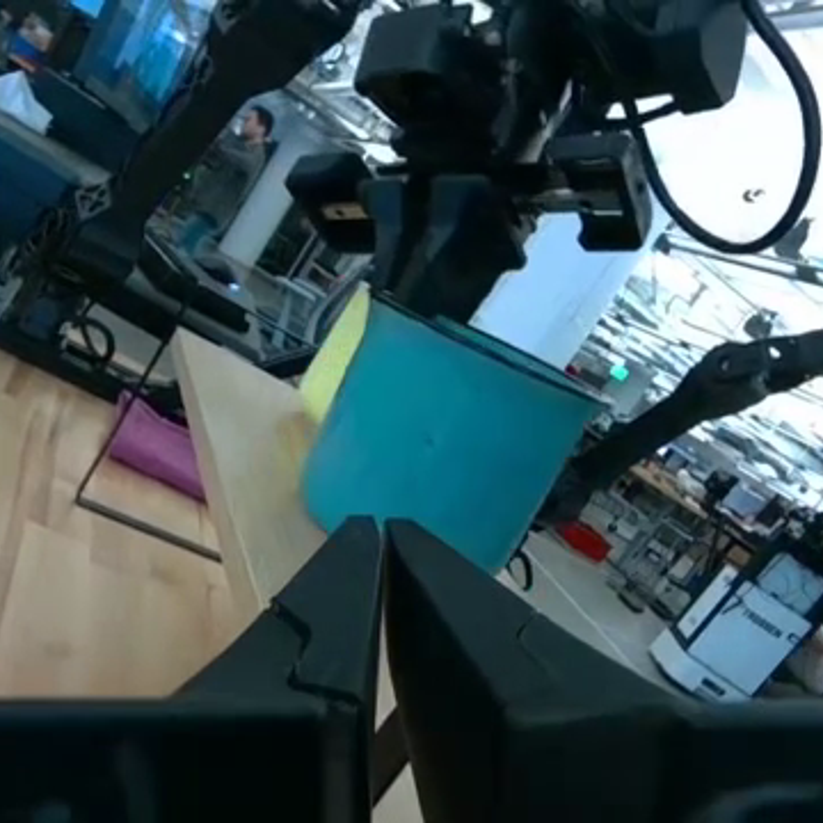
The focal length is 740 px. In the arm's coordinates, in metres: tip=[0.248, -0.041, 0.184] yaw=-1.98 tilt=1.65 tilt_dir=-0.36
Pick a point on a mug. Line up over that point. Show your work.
Mug: at (435, 446)
Where the gripper would land: below the image
Error right in the image ≈ 0.054 m
Error up in the image ≈ 0.189 m
Image right, in the arm's axes = (cos(yaw), sin(yaw)) = (cos(-1.98), sin(-1.98)) = (-0.398, -0.917)
Image up, in the arm's axes = (-sin(yaw), cos(yaw)) = (0.917, -0.398)
Move = error right × image right + error up × image up = 0.054 × (-0.398, -0.917) + 0.189 × (0.917, -0.398) = (0.152, -0.125) m
Target = tip + move = (0.248, -0.041) + (0.152, -0.125) = (0.400, -0.166) m
Distance to move = √(0.152² + (-0.125)²) = 0.197 m
Lined up already (within 0.02 m)? 0.197 ≥ 0.02, so no
